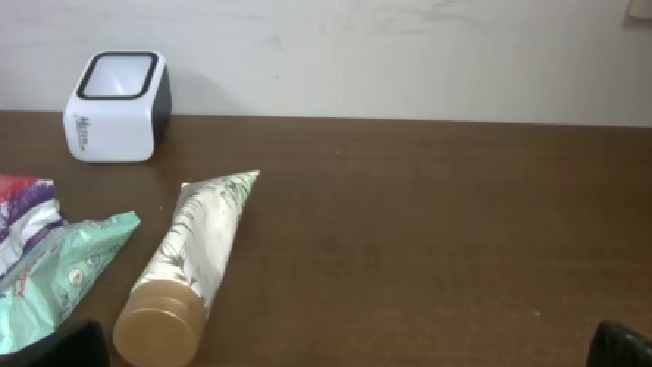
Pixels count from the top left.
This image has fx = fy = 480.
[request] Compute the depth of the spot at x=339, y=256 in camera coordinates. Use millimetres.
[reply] 387 mm
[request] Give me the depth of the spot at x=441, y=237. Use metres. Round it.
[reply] 0.41 m
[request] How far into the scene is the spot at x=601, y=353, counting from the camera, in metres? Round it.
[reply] 0.09 m
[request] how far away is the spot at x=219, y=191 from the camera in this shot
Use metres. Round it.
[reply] 0.40 m
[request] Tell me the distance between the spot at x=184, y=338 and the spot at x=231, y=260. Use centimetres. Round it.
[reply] 11 cm
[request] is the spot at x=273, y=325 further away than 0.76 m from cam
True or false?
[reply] false
